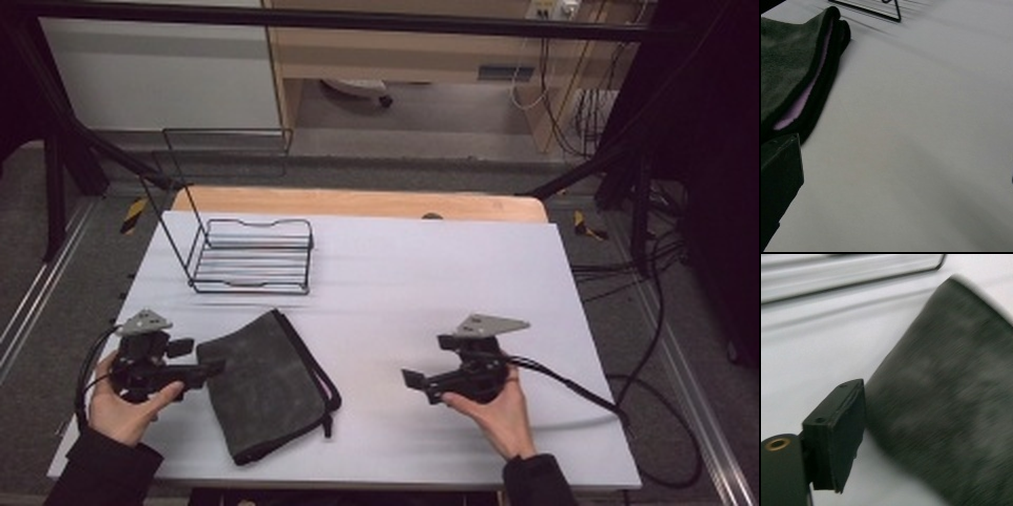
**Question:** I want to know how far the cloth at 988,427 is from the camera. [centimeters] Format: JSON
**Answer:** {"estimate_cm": 15.0}

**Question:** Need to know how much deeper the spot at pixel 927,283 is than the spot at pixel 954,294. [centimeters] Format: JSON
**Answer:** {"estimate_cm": 5.0}

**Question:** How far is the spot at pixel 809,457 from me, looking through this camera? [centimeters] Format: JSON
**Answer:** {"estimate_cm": 6.8}

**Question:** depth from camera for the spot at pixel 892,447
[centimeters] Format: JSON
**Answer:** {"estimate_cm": 14.7}

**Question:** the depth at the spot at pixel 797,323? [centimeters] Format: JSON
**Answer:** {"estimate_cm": 19.4}

